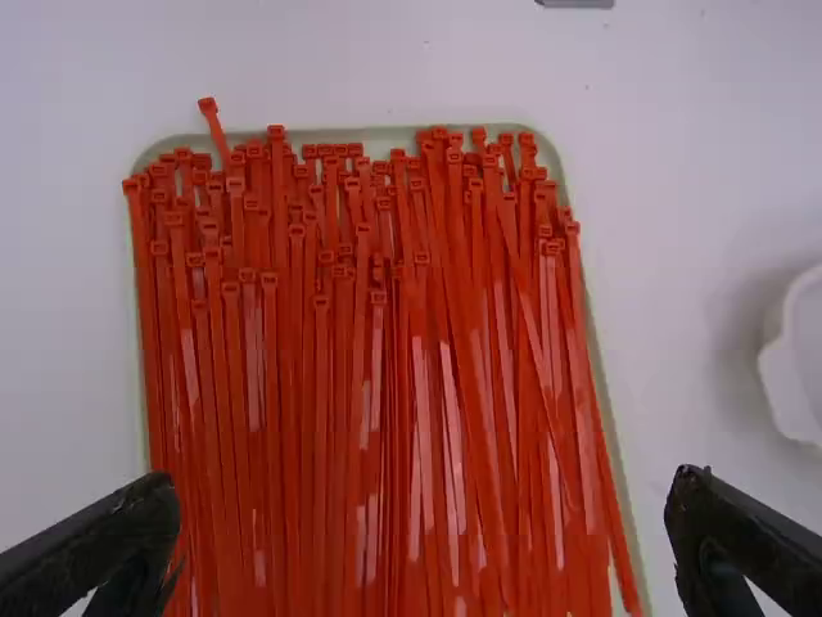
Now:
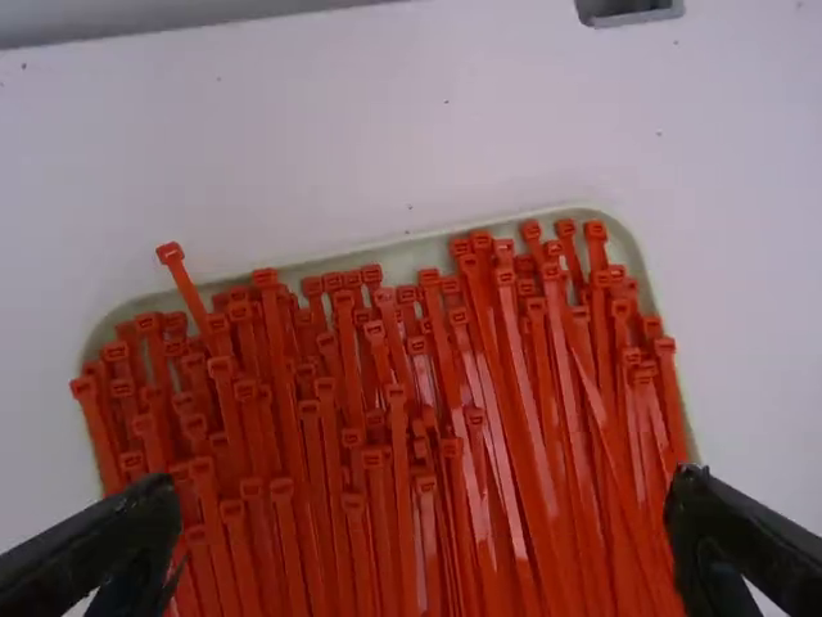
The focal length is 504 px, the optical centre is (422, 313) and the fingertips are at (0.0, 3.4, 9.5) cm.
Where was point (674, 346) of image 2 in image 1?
[579, 228]
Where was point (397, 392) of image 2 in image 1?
[364, 230]
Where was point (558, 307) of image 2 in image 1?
[492, 188]
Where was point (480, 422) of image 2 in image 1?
[425, 260]
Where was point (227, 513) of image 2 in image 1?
[226, 290]
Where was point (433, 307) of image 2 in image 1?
[398, 178]
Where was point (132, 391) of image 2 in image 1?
[167, 199]
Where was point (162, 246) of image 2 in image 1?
[202, 99]
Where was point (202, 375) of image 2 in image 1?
[219, 197]
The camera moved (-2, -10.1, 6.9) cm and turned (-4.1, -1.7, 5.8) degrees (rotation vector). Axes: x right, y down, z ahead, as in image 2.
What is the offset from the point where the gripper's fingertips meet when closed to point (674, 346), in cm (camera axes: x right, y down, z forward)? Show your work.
Match in image 1: (579, 228)
Lens distortion: small
Corrected for the turn = (579, 228) rotated by (4.1, 1.7, -5.8) degrees = (587, 173)
Shift in y = 173 − 346 = -173 px
Pixels from centre = 173 − 313 = -140 px
Depth = (focal length × move down − pixels from centre × move ahead) / shift = (504 × (-10.1) − (-140) × 6.9) / (-173) = (-5090.4 − (-966)) / (-173) = -4124.4 / (-173) = 23.8 cm
Right of the camera ≈ 12.1 cm
Down from the camera ≈ 1.6 cm
From the fingertips = (right, down, depth) − fingertips = (12.1, 1.6, 23.8) − (0.0, 3.4, 9.5) = (12.1, -1.8, 14.3) cm
Between the fingers? no
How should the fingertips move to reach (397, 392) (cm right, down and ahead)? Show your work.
Match in image 1: (364, 230)
Lens distortion: small
Corrected for the turn = (364, 230) rotated by (4.1, 1.7, -5.8) degrees = (368, 198)
Shift in y = 198 − 392 = -194 px
Pixels from centre = 198 − 313 = -115 px
Depth = (focal length × move down − pixels from centre × move ahead) / shift = (504 × (-10.1) − (-115) × 6.9) / (-194) = (-5090.4 − (-793.5)) / (-194) = -4296.9 / (-194) = 22.1 cm
Right of the camera = (x − centre x) × depth / focal length = (397 − 422) × 22.1 / 504 = -1.1 cm
Down from the camera = (y − centre y) × depth / focal length = (392 − 313) × 22.1 / 504 = 3.5 cm
From the fingertips = (right, down, depth) − fingertips = (-1.1, 3.5, 22.1) − (0.0, 3.4, 9.5) = (-1.1, 0.1, 12.6) cm
Between the fingers? no
